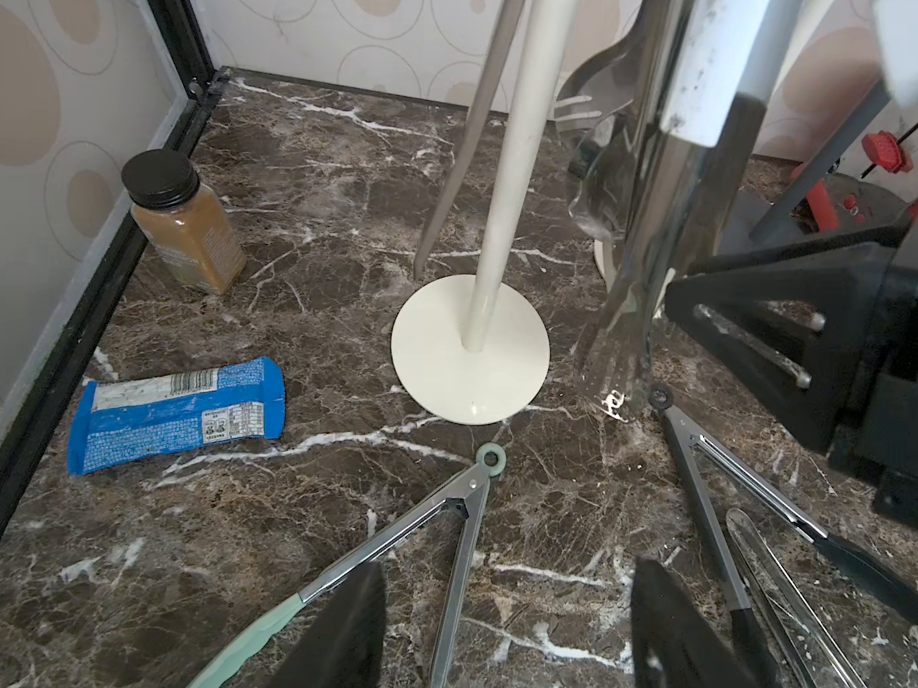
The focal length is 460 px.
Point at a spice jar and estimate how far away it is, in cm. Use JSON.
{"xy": [179, 214], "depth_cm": 32.1}
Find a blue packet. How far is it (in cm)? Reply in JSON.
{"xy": [183, 411], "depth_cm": 32.8}
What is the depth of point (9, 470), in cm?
33.8
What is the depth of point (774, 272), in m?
0.16
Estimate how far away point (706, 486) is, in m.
0.38
